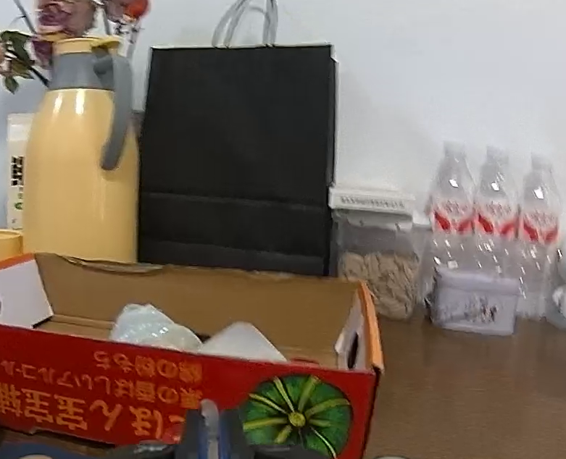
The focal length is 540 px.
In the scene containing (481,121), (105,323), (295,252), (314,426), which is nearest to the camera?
(314,426)

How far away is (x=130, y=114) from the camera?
544 millimetres

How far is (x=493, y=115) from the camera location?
2.345ft

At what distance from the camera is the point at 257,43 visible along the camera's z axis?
75.9cm

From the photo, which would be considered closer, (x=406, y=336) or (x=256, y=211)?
(x=406, y=336)

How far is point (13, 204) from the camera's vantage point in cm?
65.3

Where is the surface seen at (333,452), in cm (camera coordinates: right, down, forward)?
(2.8, 11.1, 25.6)

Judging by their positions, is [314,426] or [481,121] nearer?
[314,426]

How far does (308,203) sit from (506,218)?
0.27m

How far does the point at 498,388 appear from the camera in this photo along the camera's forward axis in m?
0.43

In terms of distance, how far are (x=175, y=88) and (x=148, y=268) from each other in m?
0.30

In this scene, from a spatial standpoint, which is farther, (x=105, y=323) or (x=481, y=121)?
(x=481, y=121)

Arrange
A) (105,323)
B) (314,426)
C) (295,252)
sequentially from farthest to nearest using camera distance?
(295,252)
(105,323)
(314,426)

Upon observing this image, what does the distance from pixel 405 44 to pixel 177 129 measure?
0.34m

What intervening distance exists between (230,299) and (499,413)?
0.838 feet

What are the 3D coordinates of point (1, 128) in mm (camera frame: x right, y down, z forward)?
(-486, -191, 848)

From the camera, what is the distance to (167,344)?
13.33 inches

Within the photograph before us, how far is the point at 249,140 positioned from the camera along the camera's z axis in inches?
26.27

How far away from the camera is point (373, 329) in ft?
1.05

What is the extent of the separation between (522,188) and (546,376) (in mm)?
315

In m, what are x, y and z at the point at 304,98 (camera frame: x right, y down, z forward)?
(0.029, -0.159, 0.643)

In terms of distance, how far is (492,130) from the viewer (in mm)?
718

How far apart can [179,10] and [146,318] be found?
0.58 meters
